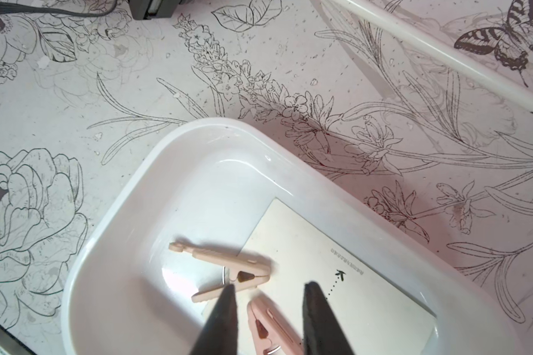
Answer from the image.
I need to point straight at the pink clothespin seen at <273, 335>. How much left/right, how much up/down (cm)? Answer in a sentence. Shift 0.1cm to the right and 12.0cm down.
Question for the scene: gripper goes 20cm ahead in its facing direction — is the pinkish-tan clothespin seen at <249, 274> still beyond it? no
Would the gripper still be short of the pink clothespin seen at <273, 335> after advancing 10cm in the direction it points? no
Is the pinkish-tan clothespin seen at <249, 274> to the gripper's left or to its right? Answer in a sentence. The answer is left.
